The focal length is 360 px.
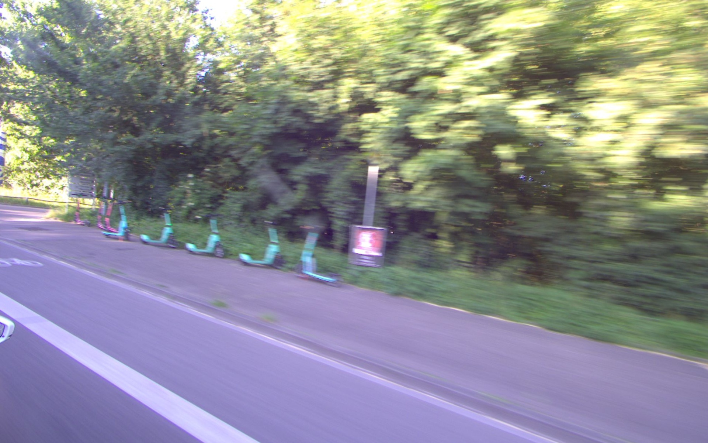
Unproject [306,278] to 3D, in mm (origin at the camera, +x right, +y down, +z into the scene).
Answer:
(-1121, 1049, 8373)

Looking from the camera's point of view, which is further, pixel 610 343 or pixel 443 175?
pixel 443 175

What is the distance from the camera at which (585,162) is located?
580 centimetres

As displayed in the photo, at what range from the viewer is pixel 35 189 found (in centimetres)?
2860

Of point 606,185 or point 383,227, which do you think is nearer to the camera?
point 606,185

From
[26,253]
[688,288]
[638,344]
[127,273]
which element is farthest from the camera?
[26,253]

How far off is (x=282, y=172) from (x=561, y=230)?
27.9ft

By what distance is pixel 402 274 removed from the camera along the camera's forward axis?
25.1 ft

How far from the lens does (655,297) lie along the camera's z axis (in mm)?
6458

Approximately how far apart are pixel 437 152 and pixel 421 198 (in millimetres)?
1458

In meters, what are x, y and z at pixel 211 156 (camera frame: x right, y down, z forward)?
(-5.44, -2.72, 13.74)

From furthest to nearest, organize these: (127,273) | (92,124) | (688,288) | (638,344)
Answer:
(92,124)
(127,273)
(688,288)
(638,344)

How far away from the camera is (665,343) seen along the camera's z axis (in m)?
5.59

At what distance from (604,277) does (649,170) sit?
224cm

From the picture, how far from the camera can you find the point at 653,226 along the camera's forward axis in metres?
5.93

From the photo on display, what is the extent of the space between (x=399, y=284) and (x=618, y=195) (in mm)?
4277

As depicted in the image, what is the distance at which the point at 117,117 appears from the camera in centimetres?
1285

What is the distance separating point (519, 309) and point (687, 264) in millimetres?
2812

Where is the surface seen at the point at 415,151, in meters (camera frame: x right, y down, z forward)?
(1.40, -1.78, 8.48)

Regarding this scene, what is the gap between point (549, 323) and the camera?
6.12 metres

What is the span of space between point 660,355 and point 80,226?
57.7ft

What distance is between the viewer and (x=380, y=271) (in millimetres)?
8208
